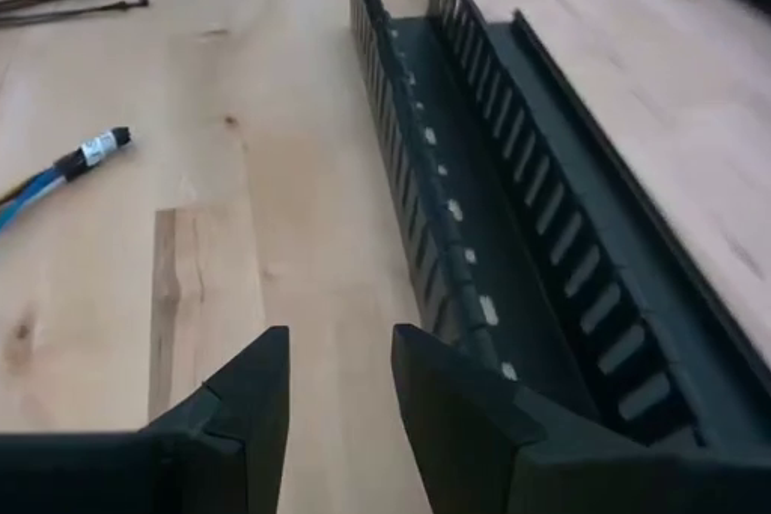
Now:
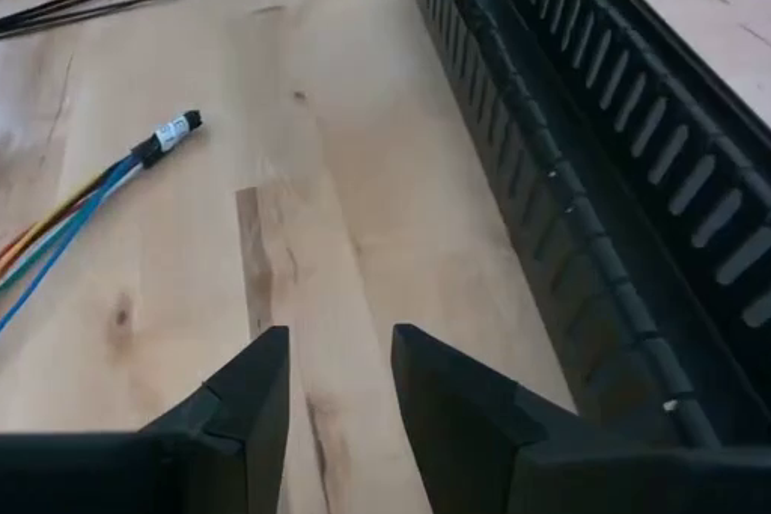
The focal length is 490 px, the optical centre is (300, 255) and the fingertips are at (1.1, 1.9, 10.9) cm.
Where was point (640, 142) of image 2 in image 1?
[532, 192]
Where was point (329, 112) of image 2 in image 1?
[258, 140]
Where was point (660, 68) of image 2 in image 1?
[545, 126]
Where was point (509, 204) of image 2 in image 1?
[409, 243]
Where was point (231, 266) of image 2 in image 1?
[140, 284]
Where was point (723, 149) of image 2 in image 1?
[585, 209]
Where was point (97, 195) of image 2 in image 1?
[13, 205]
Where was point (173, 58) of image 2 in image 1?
[113, 72]
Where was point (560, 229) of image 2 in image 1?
[439, 274]
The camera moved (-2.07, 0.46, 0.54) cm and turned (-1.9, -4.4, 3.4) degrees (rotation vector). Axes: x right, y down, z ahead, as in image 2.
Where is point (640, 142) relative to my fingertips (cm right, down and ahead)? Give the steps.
Same point in image 1: (532, 192)
Lens distortion: small
Without the rotation = (532, 192) rotated by (1.9, 4.4, -3.4) degrees = (576, 157)
Parallax in x = 576 - 640 = -64 px
Pixels from centre = 576 - 300 = 276 px
Depth = (focal length * move right - pixels from centre * move ahead) / parallax = (490 * (-2.07) - 276 * 0.54) / (-64) = (-1014.3 - 149.04) / (-64) = -1163.34 / (-64) = 18.2 cm
Right of the camera = (x - centre x) * depth / focal length = (640 - 300) * 18.2 / 490 = 12.6 cm
Down from the camera = (y - centre y) * depth / focal length = (142 - 255) * 18.2 / 490 = -4.2 cm
Offset = (right, down, depth) - fingertips = (12.6, -4.2, 18.2) - (1.1, 1.9, 10.9) = (11.5, -6.1, 7.3) cm
Is that point where the fingertips would close? no
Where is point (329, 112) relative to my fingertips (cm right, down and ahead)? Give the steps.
Same point in image 1: (258, 140)
Lens distortion: small
Without the rotation = (258, 140) rotated by (1.9, 4.4, -3.4) degrees = (288, 125)
Parallax in x = 288 - 329 = -41 px
Pixels from centre = 288 - 300 = -12 px
Depth = (focal length * move right - pixels from centre * move ahead) / parallax = (490 * (-2.07) - (-12) * 0.54) / (-41) = (-1014.3 - (-6.48)) / (-41) = -1007.82 / (-41) = 24.6 cm
Right of the camera = (x - centre x) * depth / focal length = (329 - 300) * 24.6 / 490 = 1.5 cm
Down from the camera = (y - centre y) * depth / focal length = (112 - 255) * 24.6 / 490 = -7.2 cm
Offset = (right, down, depth) - fingertips = (1.5, -7.2, 24.6) - (1.1, 1.9, 10.9) = (0.4, -9.1, 13.7) cm
Is that point where the fingertips would close? no
